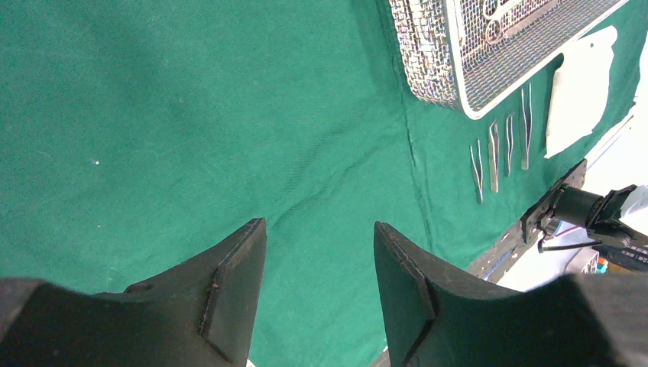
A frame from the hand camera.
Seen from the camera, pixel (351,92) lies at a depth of 287 millimeters.
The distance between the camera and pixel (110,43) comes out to 186 millimeters.
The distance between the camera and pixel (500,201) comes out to 495 millimeters.
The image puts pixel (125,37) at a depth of 189 millimeters.
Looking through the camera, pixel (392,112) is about 319 millimeters away.
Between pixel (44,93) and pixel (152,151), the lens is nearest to pixel (44,93).
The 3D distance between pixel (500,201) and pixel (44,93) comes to 530 millimeters.
